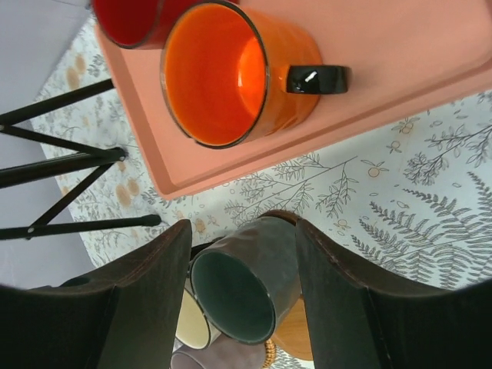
### How far is the orange cup from the end effector fingertips?
[A] 156 mm
[B] 343 mm
A

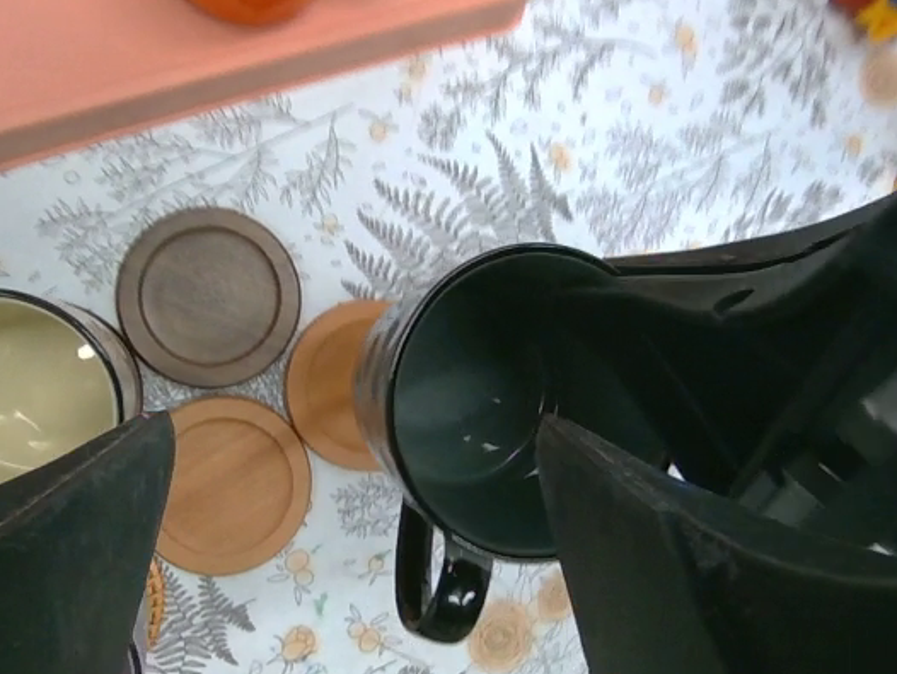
### How far is the bare dark brown coaster at pixel (x=207, y=280) from the end effector fingertips?
[A] 123 mm
[B] 44 mm
[C] 74 mm
[D] 204 mm
D

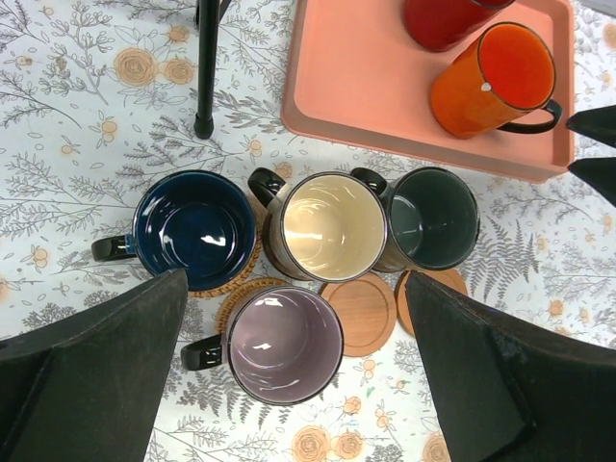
### How far is the lilac mug at pixel (x=281, y=344) from the end effector fingertips?
[A] 104 mm
[B] 228 mm
B

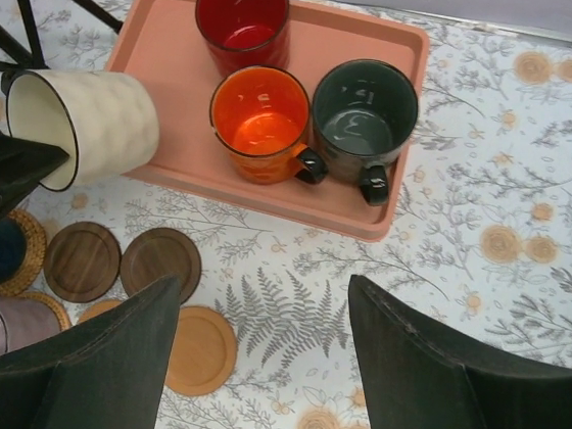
### How far is the woven coaster at pixel (x=27, y=274) from the end effector fingertips?
[A] 401 mm
[B] 670 mm
A

